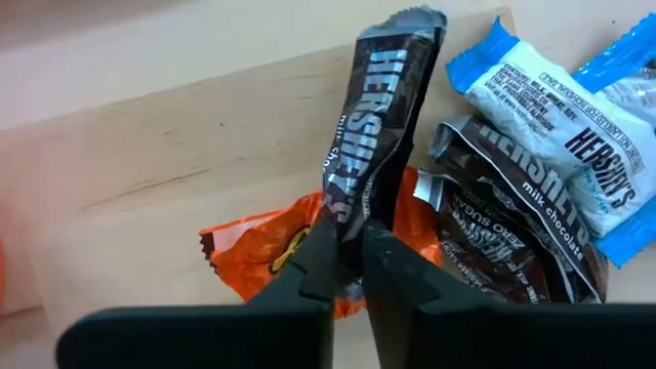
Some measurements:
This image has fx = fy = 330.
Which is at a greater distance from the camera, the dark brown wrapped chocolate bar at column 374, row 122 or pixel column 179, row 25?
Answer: Pixel column 179, row 25.
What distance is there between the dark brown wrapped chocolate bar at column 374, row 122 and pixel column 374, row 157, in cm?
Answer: Approximately 1.0 cm.
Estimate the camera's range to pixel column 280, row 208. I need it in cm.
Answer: Approximately 13.0 cm.
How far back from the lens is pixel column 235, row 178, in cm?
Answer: Approximately 13.1 cm.
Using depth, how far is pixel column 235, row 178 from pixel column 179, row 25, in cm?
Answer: Approximately 6.4 cm.
